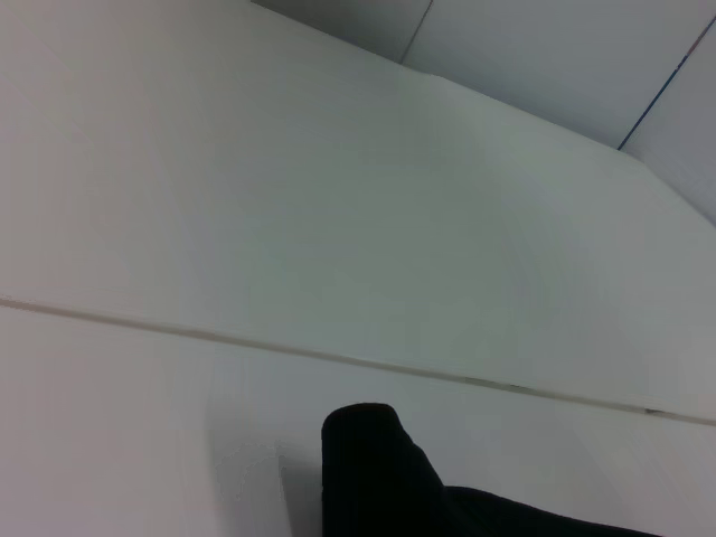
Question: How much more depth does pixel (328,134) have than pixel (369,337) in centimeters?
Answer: 20

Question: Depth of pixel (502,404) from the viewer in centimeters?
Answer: 35

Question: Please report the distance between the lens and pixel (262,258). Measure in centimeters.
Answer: 36

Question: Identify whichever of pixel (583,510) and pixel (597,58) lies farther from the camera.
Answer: pixel (597,58)

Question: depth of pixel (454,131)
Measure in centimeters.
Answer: 72

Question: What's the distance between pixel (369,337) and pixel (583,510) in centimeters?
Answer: 13

